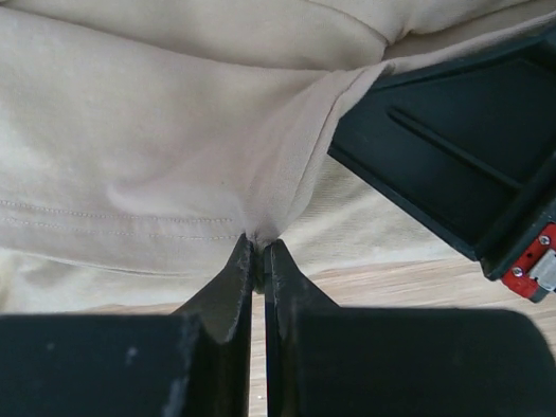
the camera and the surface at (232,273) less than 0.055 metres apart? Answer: No.
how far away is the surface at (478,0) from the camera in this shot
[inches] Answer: 5.9
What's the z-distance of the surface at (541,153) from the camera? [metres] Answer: 0.111
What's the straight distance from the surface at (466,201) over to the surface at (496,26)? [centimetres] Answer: 7.7
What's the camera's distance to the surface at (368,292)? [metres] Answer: 0.223
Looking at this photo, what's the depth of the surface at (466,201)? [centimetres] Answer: 12.4
